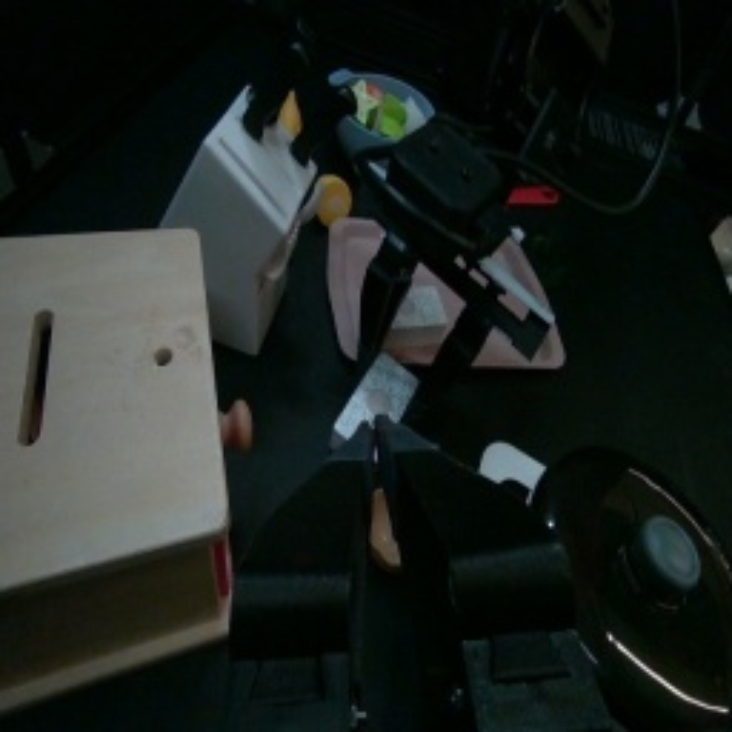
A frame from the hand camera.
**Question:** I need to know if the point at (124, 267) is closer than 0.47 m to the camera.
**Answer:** yes

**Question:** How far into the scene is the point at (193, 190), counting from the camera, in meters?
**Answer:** 0.312

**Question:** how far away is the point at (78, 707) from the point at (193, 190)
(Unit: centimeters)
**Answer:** 24.4

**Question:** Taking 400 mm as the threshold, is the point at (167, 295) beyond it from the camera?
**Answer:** no

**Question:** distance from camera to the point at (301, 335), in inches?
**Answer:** 15.9

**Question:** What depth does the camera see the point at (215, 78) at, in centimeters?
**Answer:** 61.3

